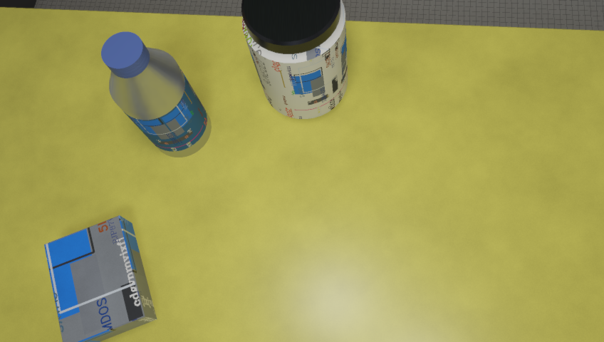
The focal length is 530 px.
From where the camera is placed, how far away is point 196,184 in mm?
470

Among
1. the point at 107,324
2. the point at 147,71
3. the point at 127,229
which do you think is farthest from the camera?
the point at 127,229

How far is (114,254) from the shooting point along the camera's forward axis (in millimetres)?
426

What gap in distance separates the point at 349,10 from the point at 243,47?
2.839ft

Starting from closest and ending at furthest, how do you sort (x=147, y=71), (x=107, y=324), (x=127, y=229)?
1. (x=147, y=71)
2. (x=107, y=324)
3. (x=127, y=229)

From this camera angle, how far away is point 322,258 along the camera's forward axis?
436mm

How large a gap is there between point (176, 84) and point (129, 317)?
0.600 feet

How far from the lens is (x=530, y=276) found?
0.41 metres

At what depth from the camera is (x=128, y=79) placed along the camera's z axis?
0.38m

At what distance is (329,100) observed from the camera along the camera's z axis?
0.46 meters

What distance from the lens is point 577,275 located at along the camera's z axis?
411 millimetres

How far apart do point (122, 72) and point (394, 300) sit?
0.876 feet

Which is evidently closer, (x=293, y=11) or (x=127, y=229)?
(x=293, y=11)

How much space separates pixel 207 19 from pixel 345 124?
0.18m

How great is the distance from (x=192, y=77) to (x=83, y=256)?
19.4 centimetres

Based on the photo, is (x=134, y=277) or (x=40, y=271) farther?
(x=40, y=271)

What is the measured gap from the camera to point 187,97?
0.42m

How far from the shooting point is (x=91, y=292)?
16.43 inches

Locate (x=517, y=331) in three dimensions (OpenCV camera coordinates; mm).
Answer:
(164, 123, 402)

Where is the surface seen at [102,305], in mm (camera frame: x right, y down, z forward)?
(-157, 105, 413)

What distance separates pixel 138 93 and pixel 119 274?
0.15m

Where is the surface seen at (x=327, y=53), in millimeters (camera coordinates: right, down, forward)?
(19, -87, 392)
